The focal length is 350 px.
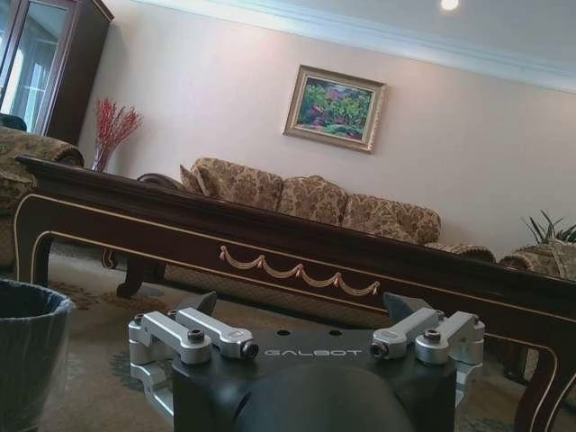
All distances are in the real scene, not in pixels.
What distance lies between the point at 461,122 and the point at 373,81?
864mm

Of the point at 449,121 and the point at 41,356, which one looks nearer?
the point at 41,356

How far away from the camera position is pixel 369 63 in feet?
10.443

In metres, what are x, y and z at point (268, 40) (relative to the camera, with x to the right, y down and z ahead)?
(-0.136, -1.632, 3.210)

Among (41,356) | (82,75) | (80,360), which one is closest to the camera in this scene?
(41,356)

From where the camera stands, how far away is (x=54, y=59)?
2.781 metres

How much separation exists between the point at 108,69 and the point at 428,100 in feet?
9.594

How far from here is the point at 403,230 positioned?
263.2 centimetres

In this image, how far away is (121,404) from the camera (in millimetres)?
788

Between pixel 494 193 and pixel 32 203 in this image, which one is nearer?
pixel 32 203

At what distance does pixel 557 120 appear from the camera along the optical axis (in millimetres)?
3126

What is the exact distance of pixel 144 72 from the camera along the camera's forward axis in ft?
10.502

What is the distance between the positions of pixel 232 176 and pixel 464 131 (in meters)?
2.094

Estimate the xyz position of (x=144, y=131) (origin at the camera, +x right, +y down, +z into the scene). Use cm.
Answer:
(-125.2, -78.0, 316.6)

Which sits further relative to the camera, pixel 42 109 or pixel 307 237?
pixel 42 109

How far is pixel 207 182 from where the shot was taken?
90.93 inches

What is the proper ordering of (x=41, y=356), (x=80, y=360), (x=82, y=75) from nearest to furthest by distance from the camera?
(x=41, y=356)
(x=80, y=360)
(x=82, y=75)

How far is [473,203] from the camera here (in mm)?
3078

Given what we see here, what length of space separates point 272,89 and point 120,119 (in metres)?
1.371

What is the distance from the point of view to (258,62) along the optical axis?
319.7cm

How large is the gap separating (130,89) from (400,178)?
2.561m

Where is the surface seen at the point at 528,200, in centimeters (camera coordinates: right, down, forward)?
(215.8, -15.9, 307.4)

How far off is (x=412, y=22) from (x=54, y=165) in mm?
3130
